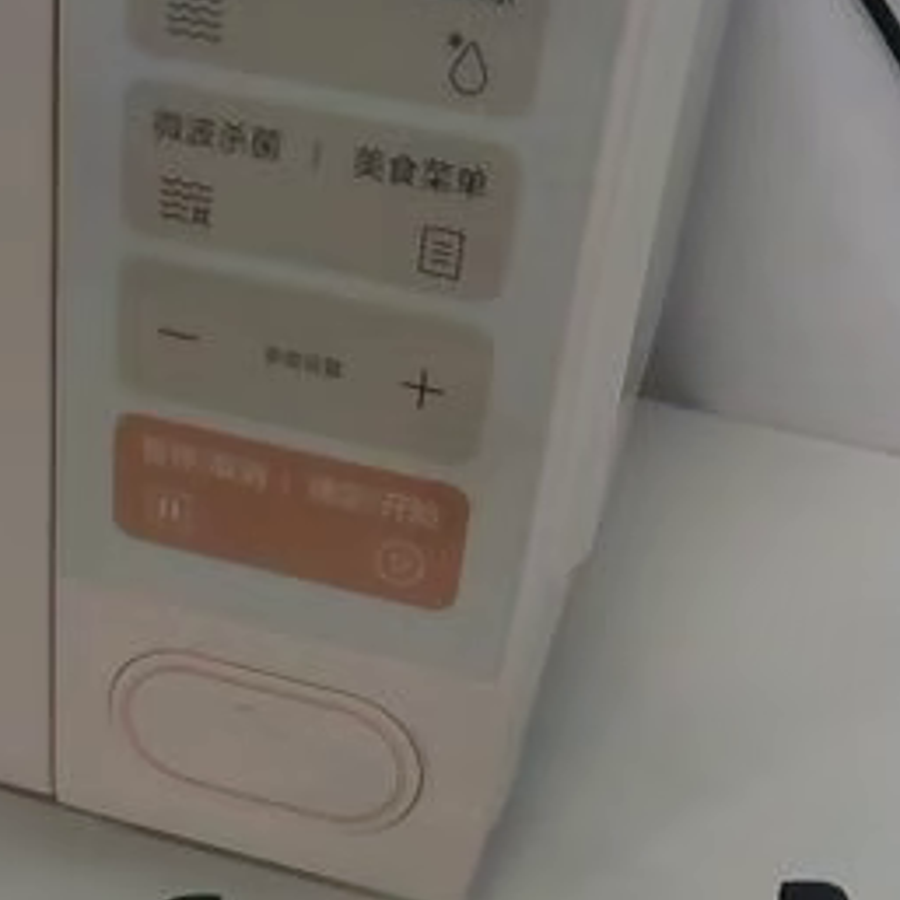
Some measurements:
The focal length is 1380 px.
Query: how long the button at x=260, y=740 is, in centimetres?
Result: approx. 5.5 centimetres
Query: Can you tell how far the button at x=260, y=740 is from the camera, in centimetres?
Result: approx. 24.3 centimetres
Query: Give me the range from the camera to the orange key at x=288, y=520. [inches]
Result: approx. 8.7 inches
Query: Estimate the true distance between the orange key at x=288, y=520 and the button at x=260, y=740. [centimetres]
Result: approx. 4.5 centimetres
